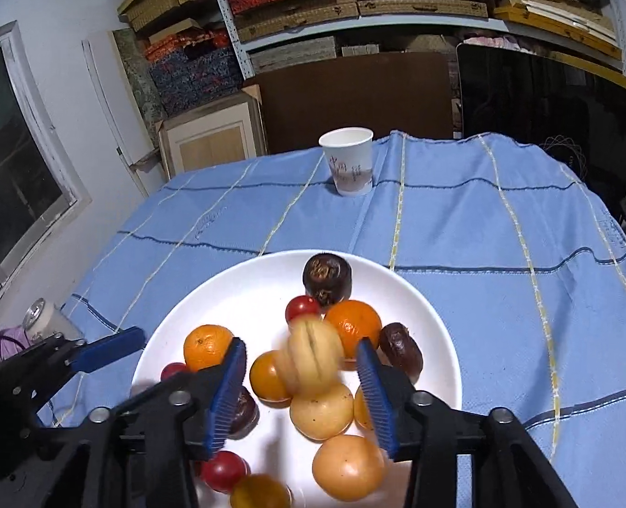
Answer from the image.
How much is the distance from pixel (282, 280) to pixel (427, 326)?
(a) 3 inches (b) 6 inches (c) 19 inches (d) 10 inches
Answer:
(b)
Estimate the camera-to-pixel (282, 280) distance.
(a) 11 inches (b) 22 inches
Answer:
(a)
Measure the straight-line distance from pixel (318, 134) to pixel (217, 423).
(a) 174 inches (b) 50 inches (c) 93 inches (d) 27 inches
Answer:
(b)
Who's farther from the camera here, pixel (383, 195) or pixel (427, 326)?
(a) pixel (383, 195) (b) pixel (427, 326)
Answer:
(a)
